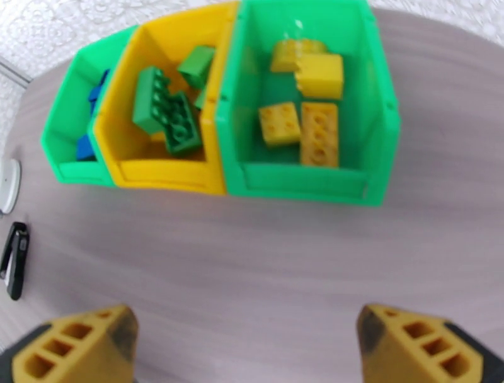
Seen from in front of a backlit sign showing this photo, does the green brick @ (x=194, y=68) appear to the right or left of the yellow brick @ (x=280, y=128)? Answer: Left.
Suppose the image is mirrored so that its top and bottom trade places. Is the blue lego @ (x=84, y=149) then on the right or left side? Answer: Left.
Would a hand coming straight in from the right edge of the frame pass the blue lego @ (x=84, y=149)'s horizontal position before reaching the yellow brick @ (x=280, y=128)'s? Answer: No.
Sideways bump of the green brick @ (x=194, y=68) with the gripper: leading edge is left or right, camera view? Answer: Left.
